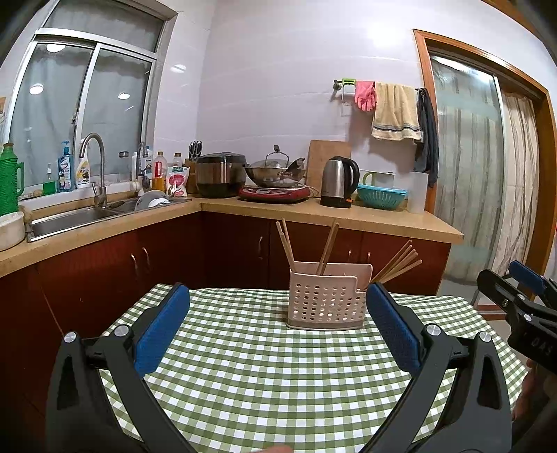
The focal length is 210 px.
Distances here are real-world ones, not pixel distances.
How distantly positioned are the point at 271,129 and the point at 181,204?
0.814 meters

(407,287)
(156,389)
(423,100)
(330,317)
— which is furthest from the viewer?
(423,100)

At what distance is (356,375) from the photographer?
12.06 inches

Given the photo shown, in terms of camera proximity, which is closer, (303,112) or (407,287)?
(407,287)

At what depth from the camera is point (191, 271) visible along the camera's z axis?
0.956m

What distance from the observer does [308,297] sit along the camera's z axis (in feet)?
1.406

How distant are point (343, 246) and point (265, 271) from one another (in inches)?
14.10

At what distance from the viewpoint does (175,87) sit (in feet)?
4.056

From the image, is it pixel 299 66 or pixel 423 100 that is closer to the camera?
pixel 423 100

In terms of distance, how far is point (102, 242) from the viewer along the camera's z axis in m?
0.506

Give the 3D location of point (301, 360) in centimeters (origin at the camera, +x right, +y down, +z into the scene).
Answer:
(4.4, 26.2, 35.3)

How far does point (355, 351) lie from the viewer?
37.1cm

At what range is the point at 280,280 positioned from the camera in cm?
90.6

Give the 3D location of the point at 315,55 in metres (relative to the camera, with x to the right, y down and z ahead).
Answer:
(0.250, -1.157, 1.113)

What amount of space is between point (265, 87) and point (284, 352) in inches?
60.39

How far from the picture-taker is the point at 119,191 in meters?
1.010

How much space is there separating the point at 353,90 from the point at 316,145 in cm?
44.0
